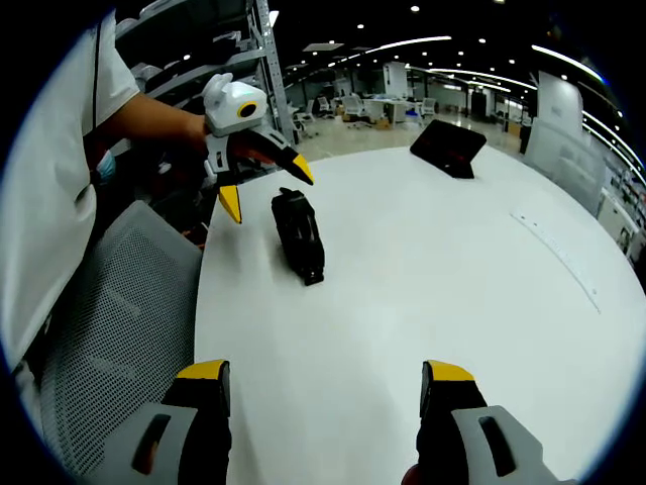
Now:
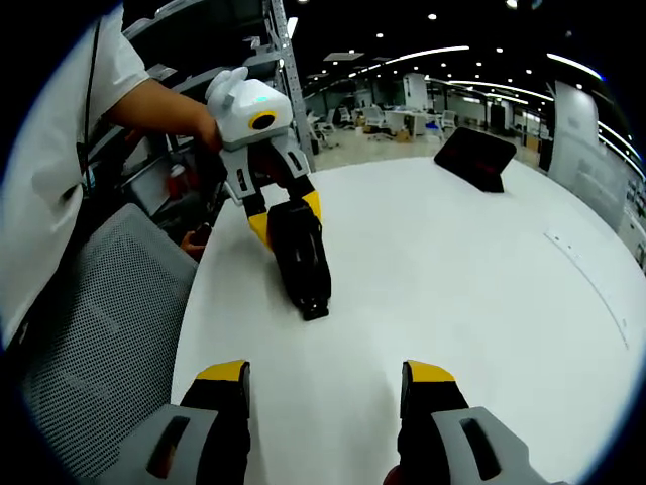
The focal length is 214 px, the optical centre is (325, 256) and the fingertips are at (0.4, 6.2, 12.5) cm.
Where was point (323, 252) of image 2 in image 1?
[317, 231]
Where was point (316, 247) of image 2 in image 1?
[312, 226]
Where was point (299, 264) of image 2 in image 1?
[299, 240]
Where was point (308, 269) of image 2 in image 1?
[307, 245]
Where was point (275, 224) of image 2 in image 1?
[279, 211]
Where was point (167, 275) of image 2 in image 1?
[177, 262]
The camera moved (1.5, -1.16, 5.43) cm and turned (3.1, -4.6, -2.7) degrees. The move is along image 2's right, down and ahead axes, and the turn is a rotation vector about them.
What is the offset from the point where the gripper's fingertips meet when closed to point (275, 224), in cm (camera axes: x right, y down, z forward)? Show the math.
In image 1: (279, 211)
Lens distortion: small
Corrected for the turn = (279, 211) rotated by (-3.1, 4.6, 2.7) degrees = (299, 222)
Shift in x = 299 - 275 = 24 px
Pixels from centre = 299 - 325 = -26 px
Depth = (focal length * move right - pixels from centre * move ahead) / shift = (214 * 1.5 - (-26) * 5.43) / 24 = (321 - (-141.18)) / 24 = 462.18 / 24 = 19.3 cm
Right of the camera: about -4.7 cm
Down from the camera: about -2.9 cm
From the fingertips = (right, down, depth) - fingertips = (-4.7, -2.9, 19.3) - (0.4, 6.2, 12.5) = (-5.1, -9.1, 6.8) cm
Between the fingers? no
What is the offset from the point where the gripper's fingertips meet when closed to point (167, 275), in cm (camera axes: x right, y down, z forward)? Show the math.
In image 1: (177, 262)
Lens distortion: too large to triangulate
Depth: about 24.3 cm
Right of the camera: about -22.7 cm
Down from the camera: about 2.7 cm
From the fingertips = (right, down, depth) - fingertips = (-22.7, 2.7, 24.3) - (0.4, 6.2, 12.5) = (-23.1, -3.5, 11.8) cm
Between the fingers? no
